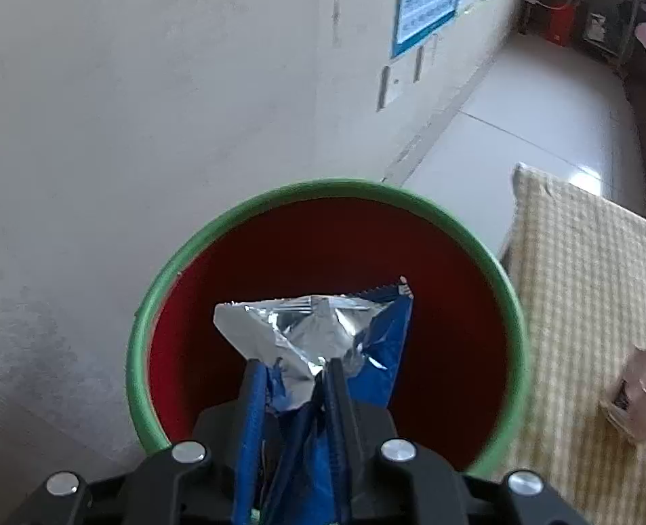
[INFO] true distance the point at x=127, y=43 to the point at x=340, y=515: 29.3 cm
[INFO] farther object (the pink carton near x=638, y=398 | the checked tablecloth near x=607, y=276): the checked tablecloth
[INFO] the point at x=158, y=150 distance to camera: 31.6 cm
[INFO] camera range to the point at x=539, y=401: 23.2 cm
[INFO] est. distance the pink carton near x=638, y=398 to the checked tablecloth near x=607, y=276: 13.1 cm
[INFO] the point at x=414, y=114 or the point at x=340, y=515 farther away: the point at x=414, y=114
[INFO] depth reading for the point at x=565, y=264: 30.8 cm
